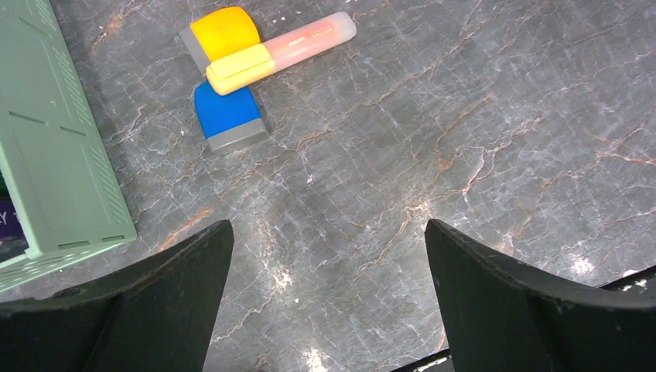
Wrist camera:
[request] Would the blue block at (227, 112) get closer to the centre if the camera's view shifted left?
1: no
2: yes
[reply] 2
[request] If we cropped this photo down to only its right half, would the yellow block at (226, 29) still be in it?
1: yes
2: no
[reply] 2
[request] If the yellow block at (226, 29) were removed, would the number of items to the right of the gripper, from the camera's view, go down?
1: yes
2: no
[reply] 2
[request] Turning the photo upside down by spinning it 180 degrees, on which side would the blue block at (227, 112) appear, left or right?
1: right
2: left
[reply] 1
